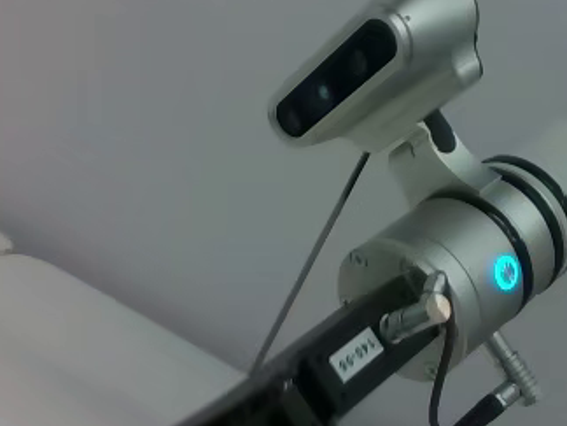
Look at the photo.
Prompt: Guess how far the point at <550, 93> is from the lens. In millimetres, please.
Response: 787 mm

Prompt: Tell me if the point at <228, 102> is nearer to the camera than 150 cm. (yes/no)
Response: Yes

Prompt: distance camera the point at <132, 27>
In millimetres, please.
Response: 860 mm

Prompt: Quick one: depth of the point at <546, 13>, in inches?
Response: 30.8 in

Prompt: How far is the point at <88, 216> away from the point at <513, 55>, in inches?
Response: 14.4 in

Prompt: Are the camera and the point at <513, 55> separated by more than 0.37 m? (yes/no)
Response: Yes

